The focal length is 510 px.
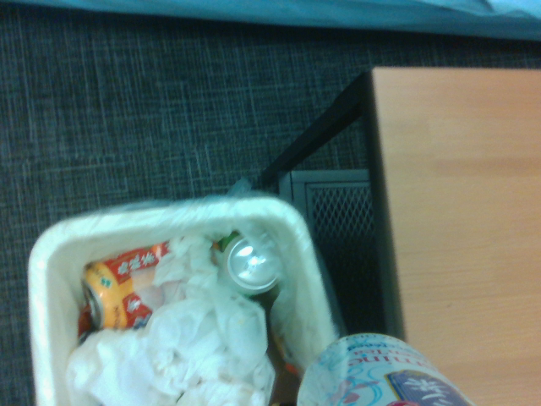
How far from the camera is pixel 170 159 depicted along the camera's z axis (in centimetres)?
67.8

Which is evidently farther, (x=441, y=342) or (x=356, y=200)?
(x=356, y=200)

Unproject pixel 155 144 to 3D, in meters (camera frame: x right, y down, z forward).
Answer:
(-0.152, -0.070, 0.675)

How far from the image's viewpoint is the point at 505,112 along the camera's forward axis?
367 mm

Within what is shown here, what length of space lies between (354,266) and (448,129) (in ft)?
1.21

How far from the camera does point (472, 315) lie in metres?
0.35

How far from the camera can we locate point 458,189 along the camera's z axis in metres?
0.35

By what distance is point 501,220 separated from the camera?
36.0 centimetres

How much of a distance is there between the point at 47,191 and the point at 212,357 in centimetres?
33.7

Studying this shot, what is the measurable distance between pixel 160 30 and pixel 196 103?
0.359 ft

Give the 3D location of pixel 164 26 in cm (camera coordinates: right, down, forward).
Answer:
(-14.4, -23.0, 69.5)

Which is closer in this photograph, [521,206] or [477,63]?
[521,206]

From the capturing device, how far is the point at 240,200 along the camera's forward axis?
42.8cm

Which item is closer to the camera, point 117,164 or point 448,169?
point 448,169

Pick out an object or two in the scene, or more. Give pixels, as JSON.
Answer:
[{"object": "can", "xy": [384, 373]}]

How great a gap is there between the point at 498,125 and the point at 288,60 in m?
0.41

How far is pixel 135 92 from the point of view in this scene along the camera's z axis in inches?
26.62

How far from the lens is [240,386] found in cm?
43.3
